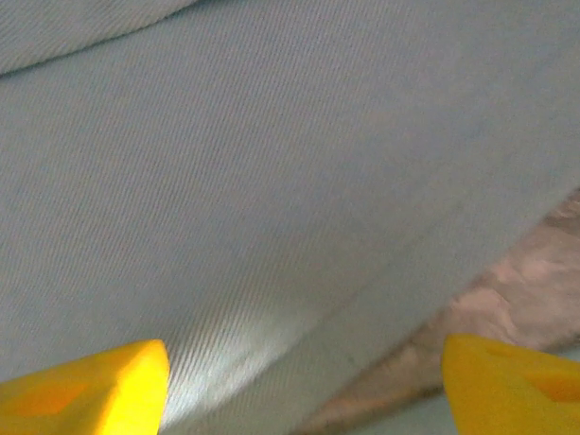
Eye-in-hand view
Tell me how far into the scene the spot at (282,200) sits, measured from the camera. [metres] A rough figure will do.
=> About 0.11 m.
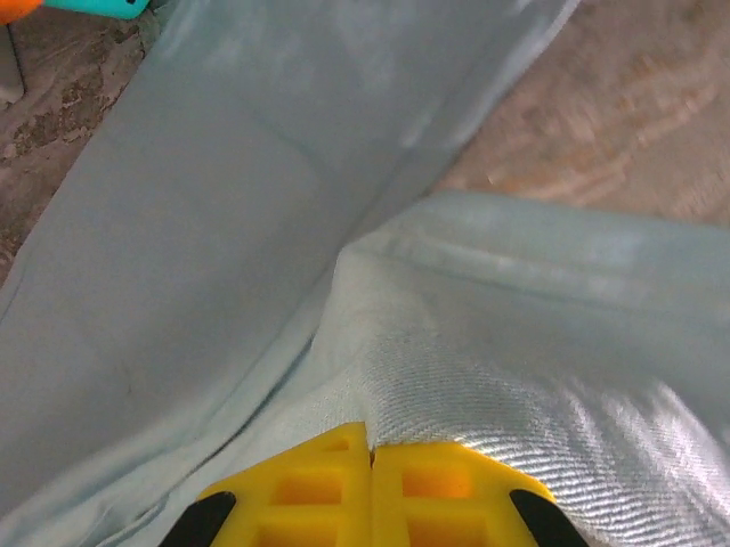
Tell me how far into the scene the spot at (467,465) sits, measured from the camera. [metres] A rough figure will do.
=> About 0.07 m.
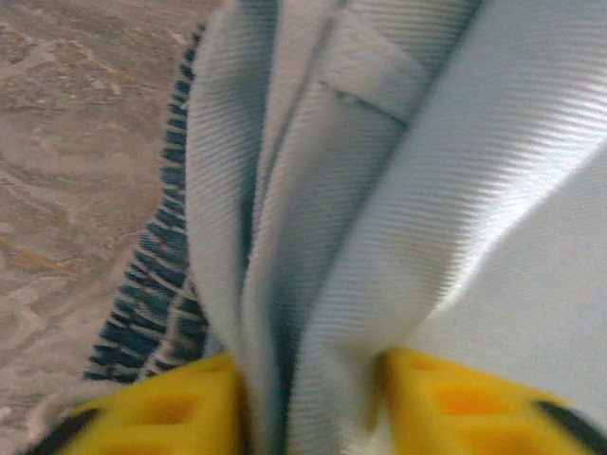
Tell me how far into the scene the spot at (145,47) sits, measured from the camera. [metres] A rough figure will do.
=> About 0.17 m.
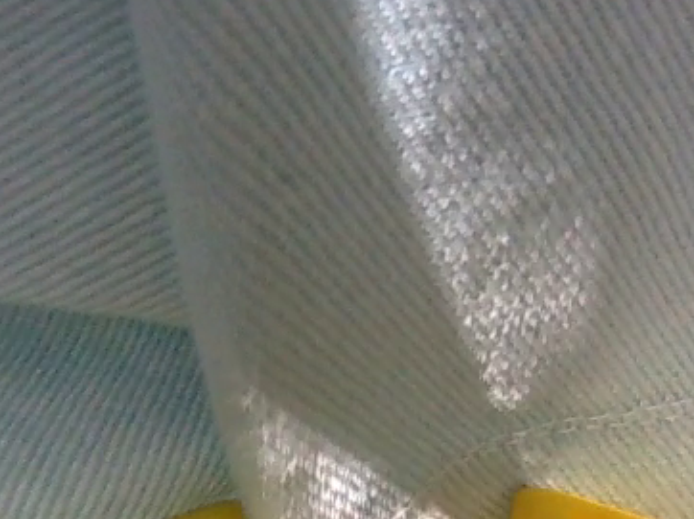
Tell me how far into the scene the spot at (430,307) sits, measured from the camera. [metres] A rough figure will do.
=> About 0.08 m.
